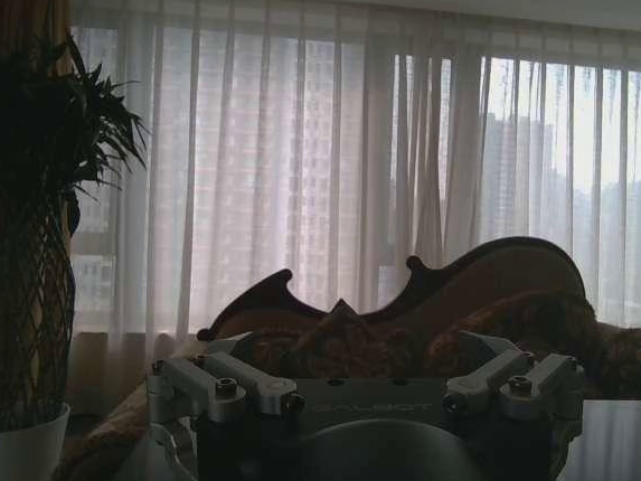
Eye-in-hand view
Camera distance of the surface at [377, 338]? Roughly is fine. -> It's roughly 1.6m from the lens.
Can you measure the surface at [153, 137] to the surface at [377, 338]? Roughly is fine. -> I get 1.6m.
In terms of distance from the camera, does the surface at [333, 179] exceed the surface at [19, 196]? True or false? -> true
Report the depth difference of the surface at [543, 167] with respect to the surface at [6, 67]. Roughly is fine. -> Estimated 1.1m.
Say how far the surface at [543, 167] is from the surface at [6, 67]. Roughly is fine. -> It's about 2.6m.
